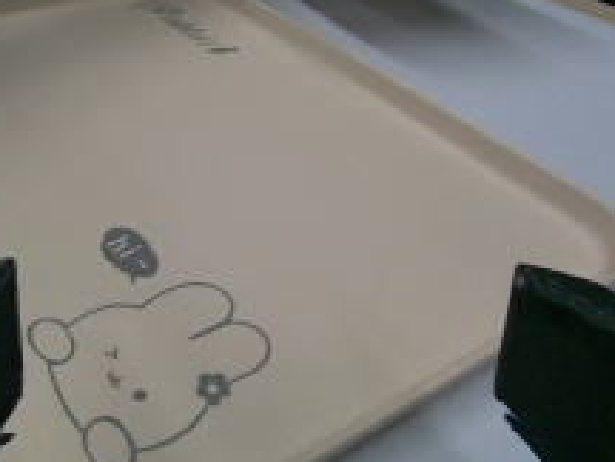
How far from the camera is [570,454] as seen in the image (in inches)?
3.52

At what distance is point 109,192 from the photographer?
265mm

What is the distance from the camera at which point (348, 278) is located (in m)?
0.245

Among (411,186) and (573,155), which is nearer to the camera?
(411,186)

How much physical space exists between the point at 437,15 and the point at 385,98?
141 millimetres

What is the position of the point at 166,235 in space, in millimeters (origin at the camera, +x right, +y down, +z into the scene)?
(-58, 2, 250)

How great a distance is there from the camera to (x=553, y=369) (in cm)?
9.1

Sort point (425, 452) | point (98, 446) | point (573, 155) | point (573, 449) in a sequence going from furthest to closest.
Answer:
point (573, 155), point (425, 452), point (98, 446), point (573, 449)

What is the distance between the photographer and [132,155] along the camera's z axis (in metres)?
0.289

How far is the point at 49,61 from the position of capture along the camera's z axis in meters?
0.350

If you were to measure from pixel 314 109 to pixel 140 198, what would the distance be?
117 millimetres

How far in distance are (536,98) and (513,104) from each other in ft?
0.052

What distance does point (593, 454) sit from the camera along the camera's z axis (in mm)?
86

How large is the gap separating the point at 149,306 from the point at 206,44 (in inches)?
8.71

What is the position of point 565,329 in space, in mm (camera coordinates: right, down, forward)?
(34, 13, 89)

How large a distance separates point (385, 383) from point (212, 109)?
0.599 ft

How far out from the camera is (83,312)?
212 millimetres

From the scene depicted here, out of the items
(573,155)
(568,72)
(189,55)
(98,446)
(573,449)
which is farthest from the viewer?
(568,72)

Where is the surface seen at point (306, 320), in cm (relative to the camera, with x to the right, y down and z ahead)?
(-0.1, 3.2, 22.5)

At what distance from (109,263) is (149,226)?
2.7 cm

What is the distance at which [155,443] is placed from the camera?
0.589 feet

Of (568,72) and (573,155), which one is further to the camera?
(568,72)

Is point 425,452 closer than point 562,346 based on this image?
No
